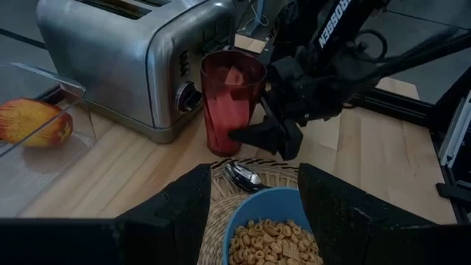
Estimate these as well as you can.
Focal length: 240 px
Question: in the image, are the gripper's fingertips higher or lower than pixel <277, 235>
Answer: The gripper's fingertips are higher in the image.

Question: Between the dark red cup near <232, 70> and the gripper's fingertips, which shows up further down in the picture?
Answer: In the picture, the gripper's fingertips appear further down.

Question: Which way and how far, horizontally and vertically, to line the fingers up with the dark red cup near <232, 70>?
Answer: Move 0.017 m left and 0.024 m up.

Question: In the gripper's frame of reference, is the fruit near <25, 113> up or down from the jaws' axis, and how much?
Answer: Shift 0.029 m down.

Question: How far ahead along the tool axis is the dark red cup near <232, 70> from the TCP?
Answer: Estimated 0.268 m.

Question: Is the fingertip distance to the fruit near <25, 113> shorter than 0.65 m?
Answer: yep

